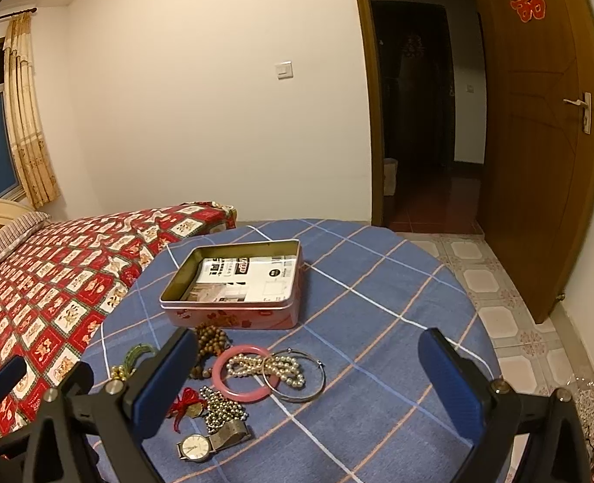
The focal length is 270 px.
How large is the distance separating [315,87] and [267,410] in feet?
4.77

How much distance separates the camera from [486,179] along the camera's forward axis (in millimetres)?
1410

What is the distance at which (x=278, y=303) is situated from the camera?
0.31 meters

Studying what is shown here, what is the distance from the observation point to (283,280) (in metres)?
0.42

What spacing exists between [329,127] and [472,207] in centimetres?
150.1

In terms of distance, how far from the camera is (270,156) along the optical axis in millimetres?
1526

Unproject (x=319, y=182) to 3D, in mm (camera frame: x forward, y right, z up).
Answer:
(1553, 130, 350)

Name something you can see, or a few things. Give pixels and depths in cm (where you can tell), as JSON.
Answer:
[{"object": "wristwatch", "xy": [197, 446], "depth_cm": 18.8}, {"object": "blue plaid table", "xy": [383, 397], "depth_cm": 22.2}, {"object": "pink bangle", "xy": [244, 373]}, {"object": "open pink tin", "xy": [231, 317], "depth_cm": 33.1}, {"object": "thin silver bangle", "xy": [303, 377]}, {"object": "open wooden door", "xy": [538, 133]}]

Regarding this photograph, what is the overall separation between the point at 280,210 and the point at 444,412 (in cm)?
157.7

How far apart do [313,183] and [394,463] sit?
4.942ft

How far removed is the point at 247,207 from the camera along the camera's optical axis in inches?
68.16

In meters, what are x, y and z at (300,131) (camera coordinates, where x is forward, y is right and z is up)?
(1.416, 0.014, 0.623)

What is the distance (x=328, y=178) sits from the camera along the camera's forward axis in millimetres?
1525

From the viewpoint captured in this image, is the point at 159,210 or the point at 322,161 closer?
the point at 159,210

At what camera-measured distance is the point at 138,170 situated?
174.4cm

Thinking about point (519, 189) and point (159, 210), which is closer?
point (159, 210)

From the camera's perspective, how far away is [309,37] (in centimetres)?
112.1

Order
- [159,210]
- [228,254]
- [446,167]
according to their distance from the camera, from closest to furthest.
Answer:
[228,254] → [159,210] → [446,167]
